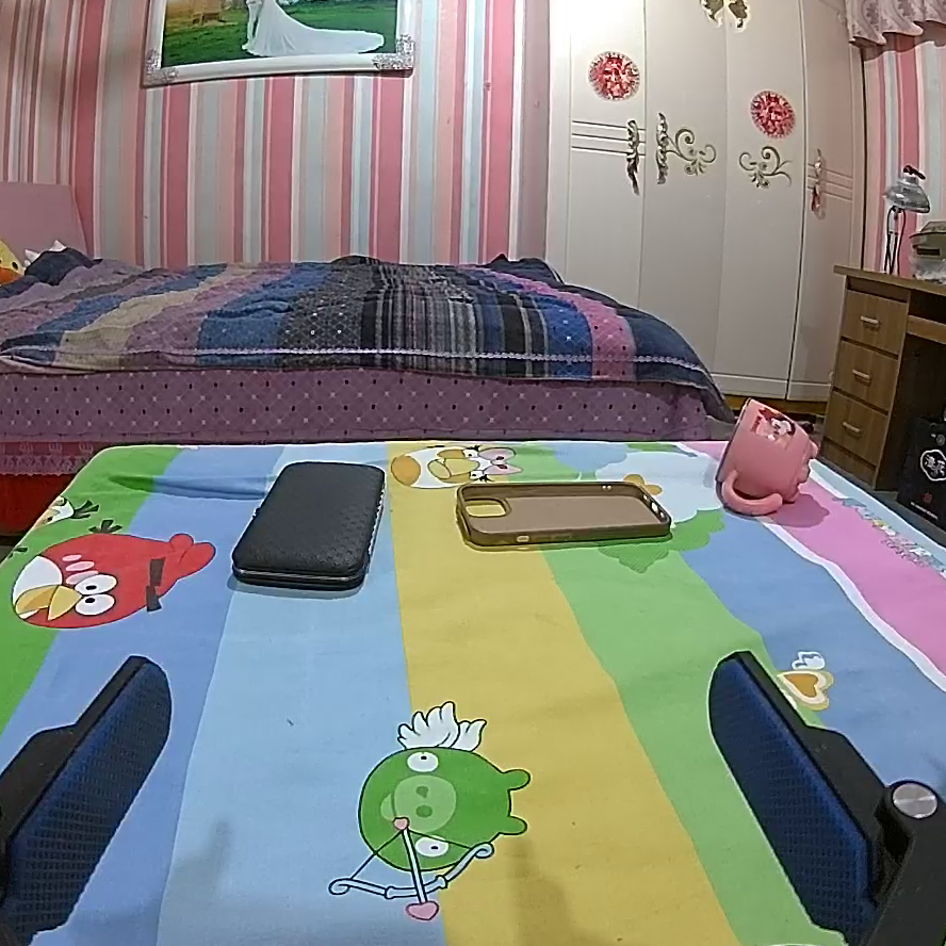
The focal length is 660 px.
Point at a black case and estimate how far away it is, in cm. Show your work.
Position in the image: (308, 534)
Opposite edges: (251, 518), (375, 531)
Size in pixels = √((375 - 251)² + (531 - 518)²) = 125 px
Physical size ≈ 8.3 cm
Distance = focal length · physical size / size in pixels = 660 · 8.3 / 125 = 43.8 cm
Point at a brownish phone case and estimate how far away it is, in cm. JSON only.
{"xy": [544, 515], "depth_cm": 46.8}
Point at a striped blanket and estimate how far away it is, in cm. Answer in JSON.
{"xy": [563, 317], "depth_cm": 128.5}
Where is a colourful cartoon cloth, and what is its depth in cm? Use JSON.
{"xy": [438, 880], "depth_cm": 19.7}
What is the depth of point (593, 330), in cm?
124.8
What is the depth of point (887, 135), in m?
2.21
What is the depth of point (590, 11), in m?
2.15
